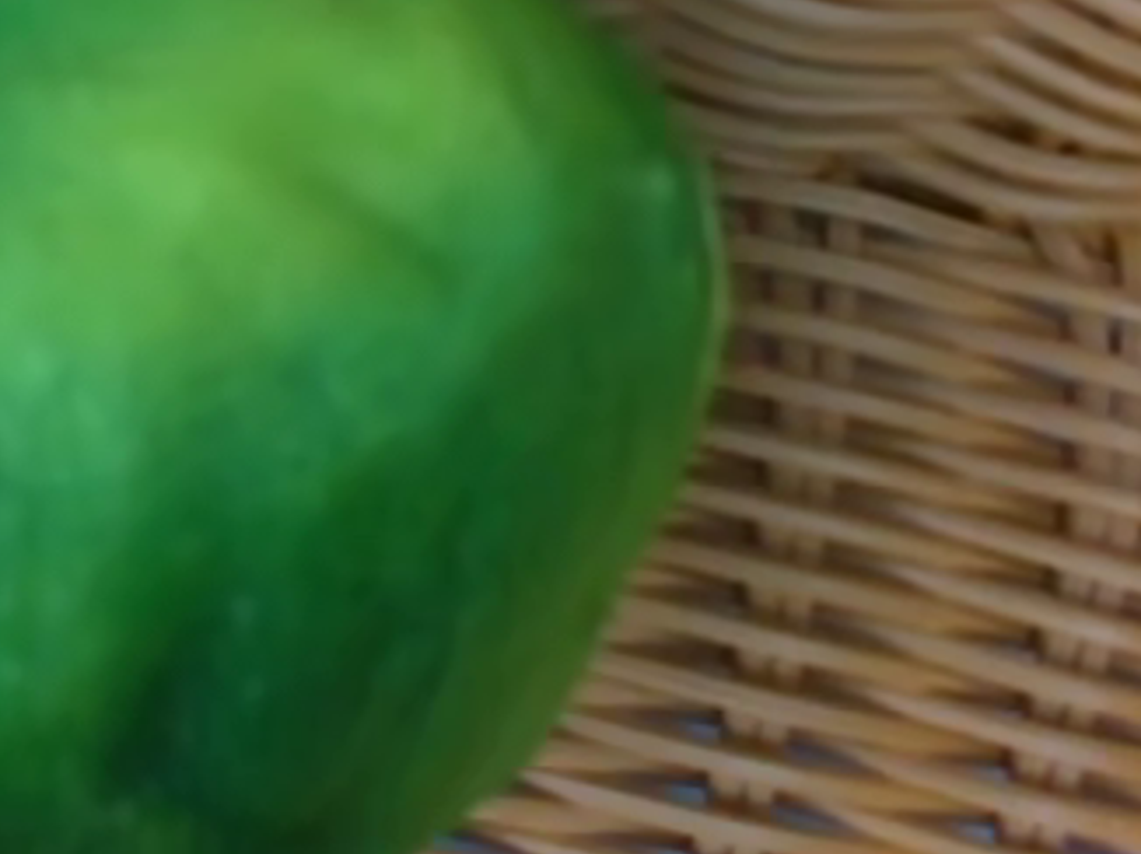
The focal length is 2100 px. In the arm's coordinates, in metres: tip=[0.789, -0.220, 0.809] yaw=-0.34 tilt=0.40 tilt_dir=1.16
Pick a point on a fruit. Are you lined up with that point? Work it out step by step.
Fruit: at (85, 414)
Where the gripper would land: (408, 762)
Offset right in the image ~ -0.016 m
Offset up in the image ~ 0.022 m
Image right, in the arm's axes = (cos(yaw), sin(yaw)) = (cos(-0.34), sin(-0.34)) = (0.943, -0.333)
Image up, in the arm's axes = (-sin(yaw), cos(yaw)) = (0.333, 0.943)
Move = offset right * image right + offset up * image up = -0.016 * (0.943, -0.333) + 0.022 * (0.333, 0.943) = (-0.008, 0.026) m
New position = tip + move = (0.789, -0.220) + (-0.008, 0.026) = (0.781, -0.194) m
Distance to move = sqrt((-0.008)**2 + 0.026**2) = 0.027 m
Lined up (within 0.02 m)? 0.027 >= 0.02, so no
